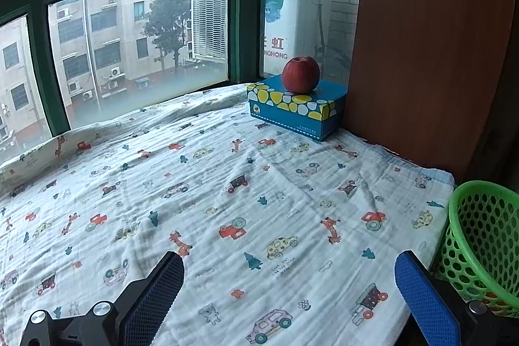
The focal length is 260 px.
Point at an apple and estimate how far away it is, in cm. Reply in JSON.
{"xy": [300, 74], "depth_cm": 52.9}
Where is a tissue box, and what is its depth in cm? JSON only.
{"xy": [297, 110], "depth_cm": 55.1}
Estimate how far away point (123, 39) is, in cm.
51.8
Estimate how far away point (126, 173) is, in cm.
45.7
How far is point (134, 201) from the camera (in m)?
0.397
